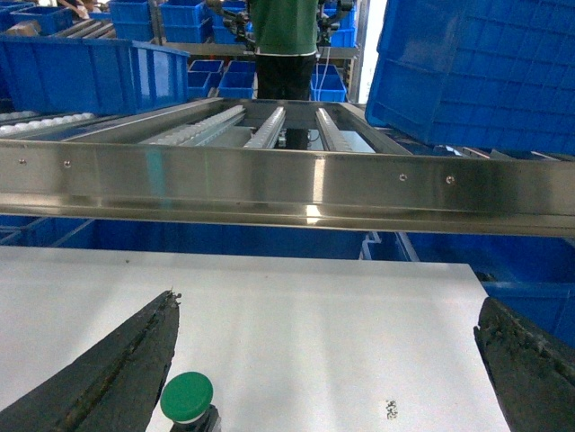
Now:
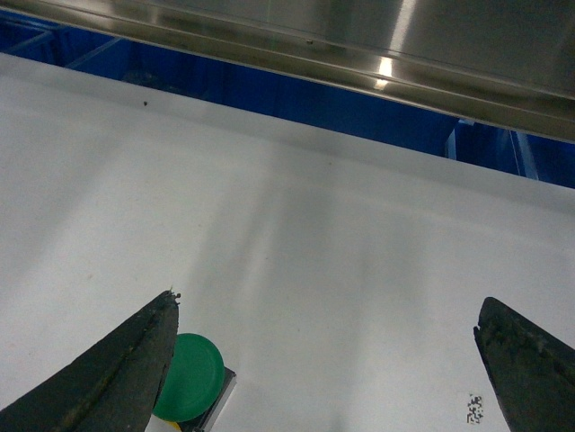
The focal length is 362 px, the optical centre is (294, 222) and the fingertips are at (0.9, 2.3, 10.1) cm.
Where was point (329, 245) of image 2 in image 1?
[272, 326]
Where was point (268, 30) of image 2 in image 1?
[207, 200]
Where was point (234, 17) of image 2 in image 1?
[181, 196]
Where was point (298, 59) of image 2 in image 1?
[234, 214]
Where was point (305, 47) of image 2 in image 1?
[236, 206]
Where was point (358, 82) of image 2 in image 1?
[283, 221]
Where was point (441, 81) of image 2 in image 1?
[347, 212]
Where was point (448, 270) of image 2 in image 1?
[359, 327]
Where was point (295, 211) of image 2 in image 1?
[245, 311]
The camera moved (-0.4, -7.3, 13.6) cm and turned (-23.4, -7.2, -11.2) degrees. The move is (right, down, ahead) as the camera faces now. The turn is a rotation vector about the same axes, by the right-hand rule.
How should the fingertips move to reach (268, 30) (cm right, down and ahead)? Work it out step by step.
Same point in image 1: (207, 200)
Lens distortion: small
Corrected for the turn = (207, 200) rotated by (23.4, 7.2, 11.2) degrees = (269, 27)
Disparity in y = 27 - 30 = -3 px, too small to triangulate
Estimated depth ≈ 27.6 cm
Right of the camera ≈ -2.0 cm
Down from the camera ≈ -14.8 cm
Offset = (right, down, depth) - fingertips = (-2.0, -14.8, 27.6) - (0.9, 2.3, 10.1) = (-2.9, -17.1, 17.5) cm
Between the fingers? no
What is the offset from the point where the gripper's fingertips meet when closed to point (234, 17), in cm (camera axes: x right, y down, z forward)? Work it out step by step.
Same point in image 1: (181, 196)
Lens distortion: small
Corrected for the turn = (181, 196) rotated by (23.4, 7.2, 11.2) degrees = (241, 17)
Disparity in x = 241 - 234 = 7 px, too small to triangulate
Estimated depth ≈ 27.4 cm
Right of the camera ≈ -4.6 cm
Down from the camera ≈ -15.7 cm
Offset = (right, down, depth) - fingertips = (-4.6, -15.7, 27.4) - (0.9, 2.3, 10.1) = (-5.5, -18.0, 17.3) cm
Between the fingers? no
